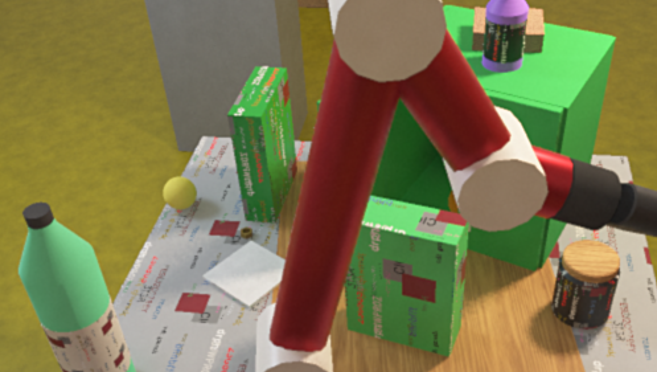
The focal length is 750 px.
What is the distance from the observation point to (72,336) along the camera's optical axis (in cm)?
92.6

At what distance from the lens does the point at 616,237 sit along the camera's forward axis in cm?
122.6

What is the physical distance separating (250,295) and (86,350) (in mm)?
287

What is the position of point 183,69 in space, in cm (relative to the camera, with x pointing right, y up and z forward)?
(-48.8, 39.0, 257.1)

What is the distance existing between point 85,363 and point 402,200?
60.7cm

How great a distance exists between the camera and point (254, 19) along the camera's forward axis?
7.917 ft

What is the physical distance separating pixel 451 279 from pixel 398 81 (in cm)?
40.6

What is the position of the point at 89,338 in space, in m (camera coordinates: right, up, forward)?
(-0.298, -0.190, 0.937)

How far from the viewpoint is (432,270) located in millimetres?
961

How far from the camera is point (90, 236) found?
242.4 centimetres

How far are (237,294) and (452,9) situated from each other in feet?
1.928

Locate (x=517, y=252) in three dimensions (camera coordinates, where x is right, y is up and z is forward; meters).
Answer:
(0.296, -0.103, 1.166)

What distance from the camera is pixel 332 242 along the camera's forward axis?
0.710 meters

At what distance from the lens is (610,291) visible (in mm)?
1026

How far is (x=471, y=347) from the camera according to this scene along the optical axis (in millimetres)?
1057

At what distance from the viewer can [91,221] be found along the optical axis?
2.484m
